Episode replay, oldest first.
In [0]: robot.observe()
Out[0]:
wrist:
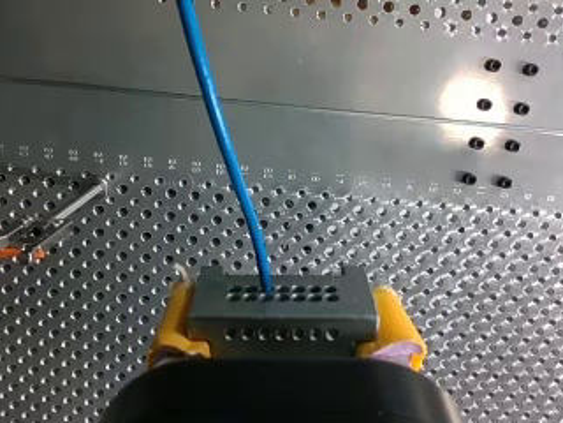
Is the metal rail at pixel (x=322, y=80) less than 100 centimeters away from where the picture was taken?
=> Yes.
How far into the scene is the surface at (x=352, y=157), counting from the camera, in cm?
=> 44.0 centimeters.
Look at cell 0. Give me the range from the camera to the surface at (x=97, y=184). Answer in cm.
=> 43.5 centimeters.
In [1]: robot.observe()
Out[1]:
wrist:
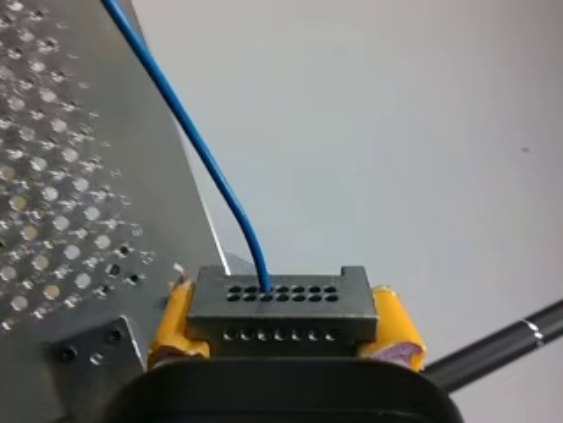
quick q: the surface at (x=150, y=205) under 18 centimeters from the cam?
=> No.
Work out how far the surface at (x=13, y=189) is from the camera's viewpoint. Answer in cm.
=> 33.6 centimeters.
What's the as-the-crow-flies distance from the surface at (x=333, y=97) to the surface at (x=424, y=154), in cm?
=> 9.7 centimeters.
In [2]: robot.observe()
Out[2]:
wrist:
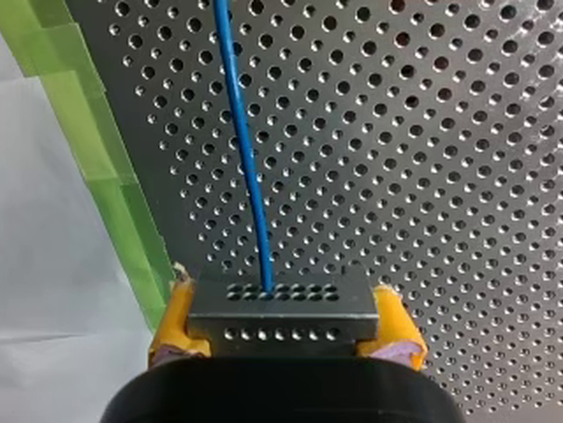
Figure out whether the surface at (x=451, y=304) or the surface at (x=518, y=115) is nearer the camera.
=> The surface at (x=518, y=115).
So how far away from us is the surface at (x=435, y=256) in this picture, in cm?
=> 40.8 centimeters.
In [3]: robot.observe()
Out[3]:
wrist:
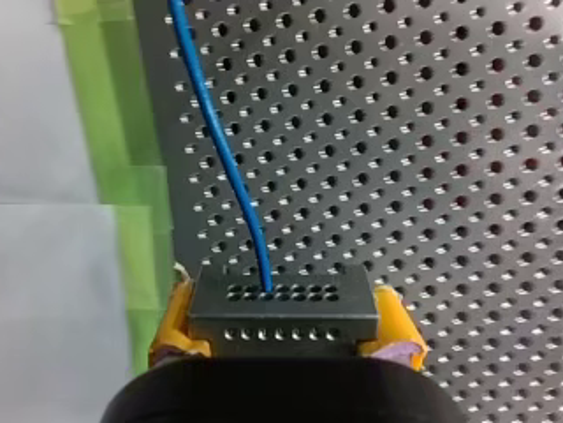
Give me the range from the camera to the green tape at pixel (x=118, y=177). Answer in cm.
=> 36.8 centimeters.
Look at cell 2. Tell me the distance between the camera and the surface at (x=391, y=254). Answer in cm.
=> 41.0 centimeters.
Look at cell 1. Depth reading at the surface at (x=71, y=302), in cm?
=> 34.4 centimeters.
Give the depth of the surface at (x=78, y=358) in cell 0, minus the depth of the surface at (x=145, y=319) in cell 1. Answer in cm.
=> 13.0 centimeters.
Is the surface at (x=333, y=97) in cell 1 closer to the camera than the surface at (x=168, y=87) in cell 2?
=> No.
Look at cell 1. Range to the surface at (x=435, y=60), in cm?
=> 45.9 centimeters.
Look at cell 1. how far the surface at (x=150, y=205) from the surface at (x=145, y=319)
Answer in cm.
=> 7.8 centimeters.
